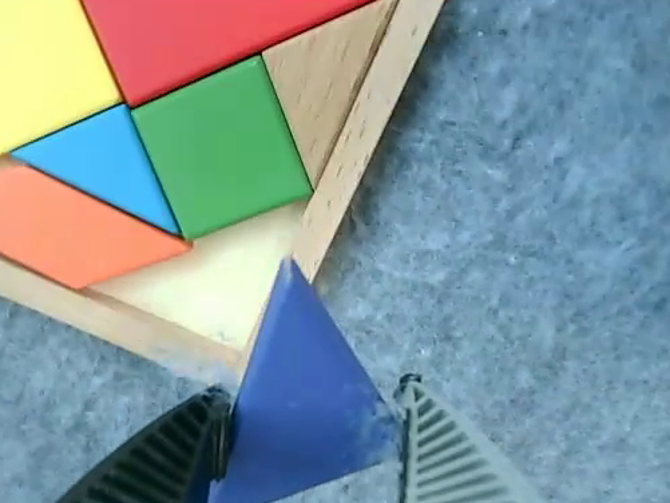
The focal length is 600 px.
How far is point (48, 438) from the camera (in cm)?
19.4
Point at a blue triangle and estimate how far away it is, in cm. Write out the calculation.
Location: (96, 155)
Edge pixels: (95, 195), (131, 119)
Apparent span = sqrt((131 - 95)**2 + (195 - 119)**2) = 84 px
Real span ~ 2.2 cm
Depth = focal length * real span / apparent span = 600 * 2.2 / 84 = 15.7 cm
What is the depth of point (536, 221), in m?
0.158
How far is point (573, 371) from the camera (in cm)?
16.8
